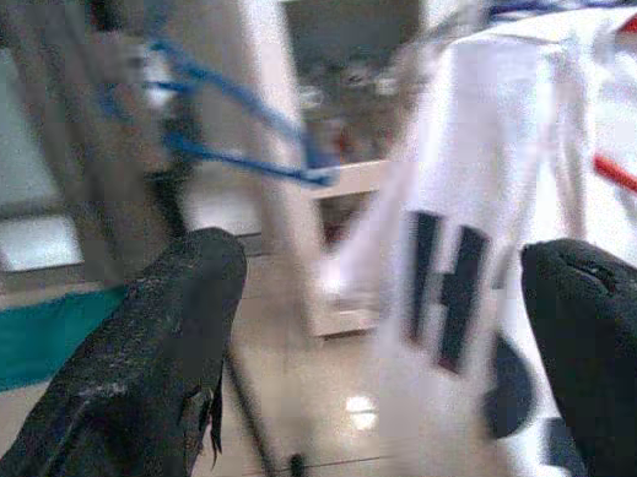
<question>Please report the distance between the lens and the spot at pixel (602, 385).</question>
<answer>Roughly 0.072 meters.</answer>
<question>In this picture, how far from the camera is the spot at pixel (594, 184)?</question>
<answer>Roughly 0.278 meters.</answer>
<question>Compared with the spot at pixel (570, 180), is the spot at pixel (620, 415) closer to the camera? Write 1 for yes and 0 for no.</question>
<answer>1</answer>
<question>Give me the range from the camera to the spot at pixel (501, 240).</question>
<answer>Roughly 0.304 meters.</answer>
<question>Straight-line distance, the spot at pixel (594, 184) to the spot at pixel (620, 415)?</question>
<answer>Roughly 0.247 meters.</answer>
